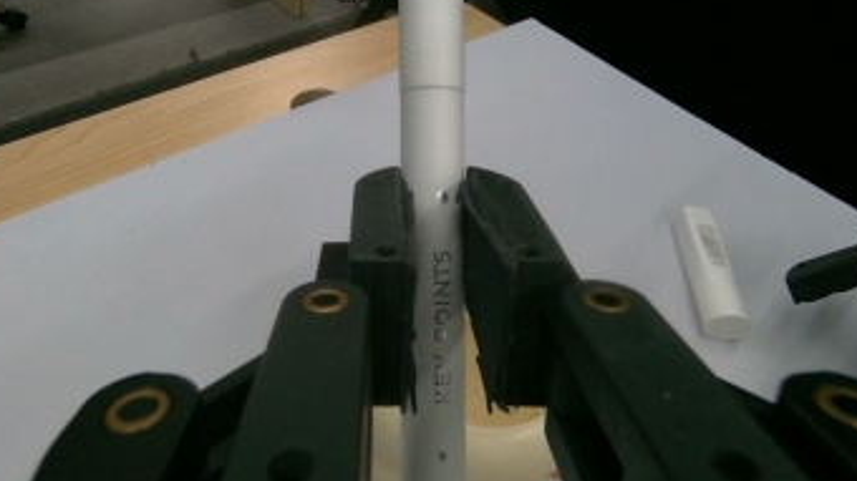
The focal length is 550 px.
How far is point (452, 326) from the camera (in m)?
0.09
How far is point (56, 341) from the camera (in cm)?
27.6
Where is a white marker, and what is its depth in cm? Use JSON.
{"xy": [429, 109], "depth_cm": 9.0}
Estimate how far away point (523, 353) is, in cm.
7.3
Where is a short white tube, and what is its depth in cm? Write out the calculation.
Location: (712, 270)
Edges: (686, 208), (730, 340)
Size in the image = sqrt((730 - 686)^2 + (340 - 208)^2) = 139 px
Physical size ≈ 8.8 cm
Distance = focal length * physical size / size in the image = 550 * 8.8 / 139 = 34.8 cm
